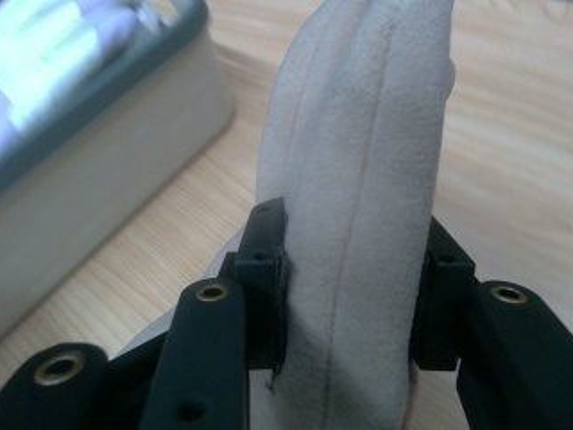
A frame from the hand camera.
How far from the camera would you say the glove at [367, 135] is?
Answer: The distance from the camera to the glove at [367, 135] is 2.8 in.
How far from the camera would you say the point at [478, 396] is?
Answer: The distance from the camera to the point at [478, 396] is 2.5 in.
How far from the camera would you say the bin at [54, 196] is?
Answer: The distance from the camera to the bin at [54, 196] is 8.0 in.
